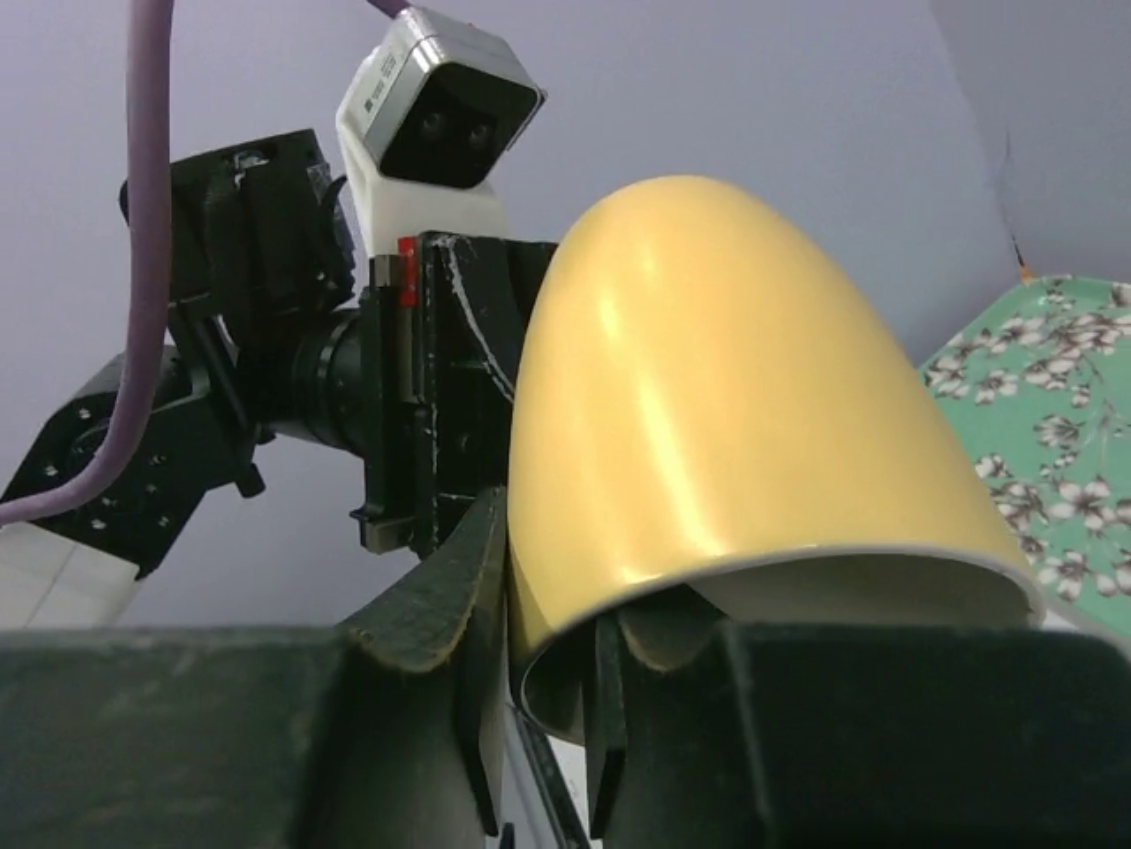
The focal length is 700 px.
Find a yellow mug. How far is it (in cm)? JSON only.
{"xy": [728, 434], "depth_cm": 9.3}
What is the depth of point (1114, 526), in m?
0.510
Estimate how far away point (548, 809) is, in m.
0.629
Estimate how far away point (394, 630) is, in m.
0.076
